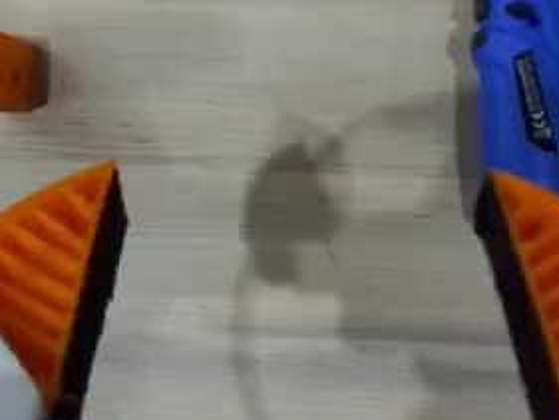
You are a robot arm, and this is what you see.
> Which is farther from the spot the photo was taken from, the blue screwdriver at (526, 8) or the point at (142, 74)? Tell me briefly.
It's the point at (142, 74).
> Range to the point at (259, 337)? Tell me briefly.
0.405 metres or so.
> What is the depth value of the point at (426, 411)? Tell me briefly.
The point at (426, 411) sits about 0.399 metres away.
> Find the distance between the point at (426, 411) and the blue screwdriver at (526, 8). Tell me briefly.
0.216 metres or so.
